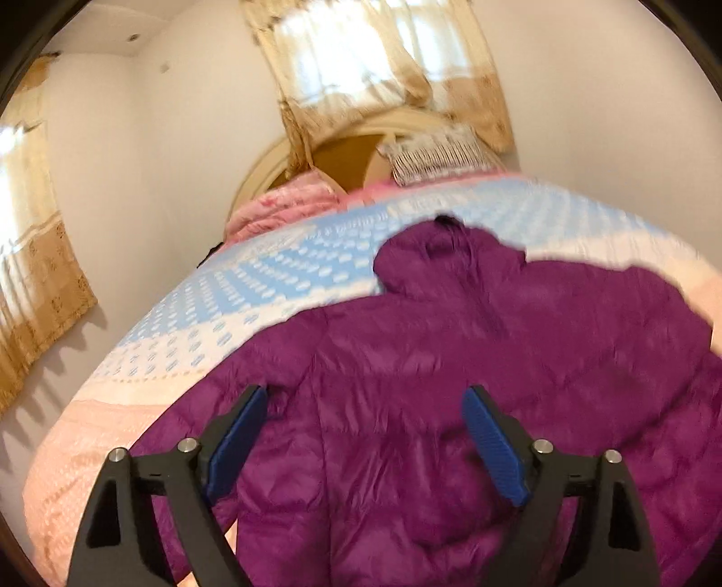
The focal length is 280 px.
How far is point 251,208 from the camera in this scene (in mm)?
1239

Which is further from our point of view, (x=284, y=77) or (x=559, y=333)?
(x=284, y=77)

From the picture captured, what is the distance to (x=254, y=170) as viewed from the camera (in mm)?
1566

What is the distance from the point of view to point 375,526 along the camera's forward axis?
0.124m

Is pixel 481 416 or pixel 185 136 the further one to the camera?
pixel 185 136

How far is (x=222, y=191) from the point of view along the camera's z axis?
1651 millimetres

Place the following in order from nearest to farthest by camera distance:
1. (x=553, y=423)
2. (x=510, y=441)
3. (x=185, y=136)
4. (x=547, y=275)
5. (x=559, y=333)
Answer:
(x=510, y=441) → (x=553, y=423) → (x=559, y=333) → (x=547, y=275) → (x=185, y=136)

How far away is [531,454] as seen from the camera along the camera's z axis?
0.204 feet

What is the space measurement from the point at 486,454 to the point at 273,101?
1.967m

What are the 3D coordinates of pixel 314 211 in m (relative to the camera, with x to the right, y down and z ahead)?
(-0.232, -0.461, 1.241)

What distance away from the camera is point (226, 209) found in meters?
1.716

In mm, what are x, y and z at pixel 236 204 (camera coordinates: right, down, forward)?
(-879, -725, 1677)

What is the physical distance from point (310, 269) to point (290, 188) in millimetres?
921

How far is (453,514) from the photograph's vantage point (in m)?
0.117

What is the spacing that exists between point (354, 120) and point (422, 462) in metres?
1.709

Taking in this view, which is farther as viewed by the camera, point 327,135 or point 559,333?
point 327,135

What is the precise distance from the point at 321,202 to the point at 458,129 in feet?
3.097

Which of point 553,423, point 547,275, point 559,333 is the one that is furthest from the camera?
point 547,275

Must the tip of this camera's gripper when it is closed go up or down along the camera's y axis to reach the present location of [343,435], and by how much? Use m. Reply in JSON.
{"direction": "down", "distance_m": 0.057}

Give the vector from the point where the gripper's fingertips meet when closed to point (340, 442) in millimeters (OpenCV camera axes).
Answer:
(-17, 60, 52)

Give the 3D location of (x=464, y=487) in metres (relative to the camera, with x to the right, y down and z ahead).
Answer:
(0.059, 0.104, 0.131)

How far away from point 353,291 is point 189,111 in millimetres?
2082

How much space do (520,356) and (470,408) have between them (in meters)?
0.147

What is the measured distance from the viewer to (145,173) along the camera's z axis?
4.755 ft

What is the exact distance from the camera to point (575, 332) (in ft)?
0.681

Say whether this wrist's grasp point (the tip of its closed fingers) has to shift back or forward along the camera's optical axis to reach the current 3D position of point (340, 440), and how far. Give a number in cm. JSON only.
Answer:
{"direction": "forward", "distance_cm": 5.3}

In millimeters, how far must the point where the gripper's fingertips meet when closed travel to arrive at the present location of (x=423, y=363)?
124
